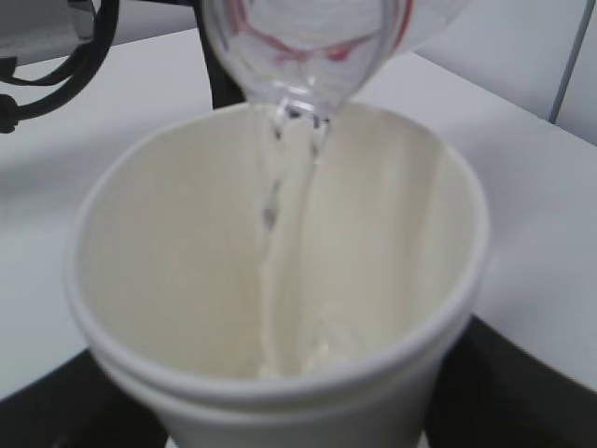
> What depth would a depth sensor at the camera report for point [34, 192]?
37.9 centimeters
> How much distance separates the camera from point [440, 79]?
47.9 centimeters
> how far away is point [521, 343] from the camera in this shot
23.5 centimeters
> Would you say point [567, 103] is behind point [156, 105], depth-wise, from the camera's view?
no
> camera to point [59, 347] distance pls
25.7 centimeters
> What distance separates point [523, 150] from the camera?
36.7 centimeters
